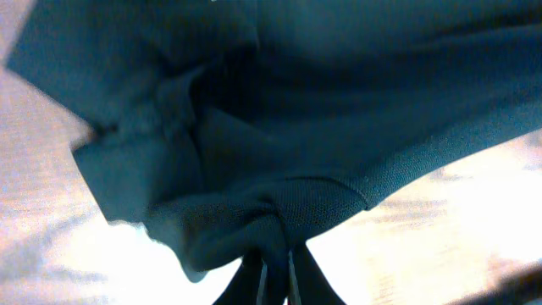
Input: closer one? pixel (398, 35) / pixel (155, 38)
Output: pixel (155, 38)
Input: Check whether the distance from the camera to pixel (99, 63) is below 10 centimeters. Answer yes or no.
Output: no
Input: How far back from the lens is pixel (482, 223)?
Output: about 31.4 centimeters
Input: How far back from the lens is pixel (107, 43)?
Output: about 21.3 centimeters
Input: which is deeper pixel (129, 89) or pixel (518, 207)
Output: pixel (518, 207)
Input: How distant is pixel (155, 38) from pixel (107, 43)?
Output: about 3.6 centimeters
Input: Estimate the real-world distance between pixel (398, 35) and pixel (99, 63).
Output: about 26.2 centimeters
